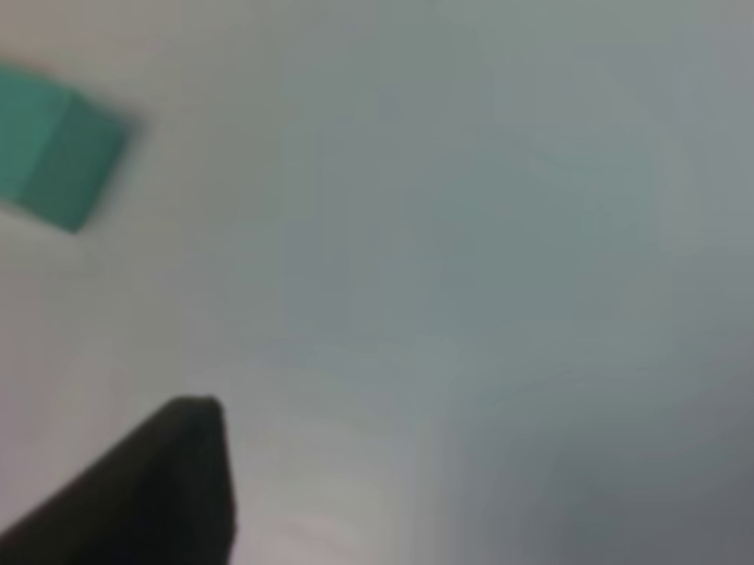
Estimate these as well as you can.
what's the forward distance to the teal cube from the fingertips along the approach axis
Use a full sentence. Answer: For the fingertips to be even with the teal cube, the arm must advance 6.9 inches.
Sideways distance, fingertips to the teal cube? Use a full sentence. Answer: Seen from the wrist camera, the teal cube is offset from the fingertips by 5.0 inches left.
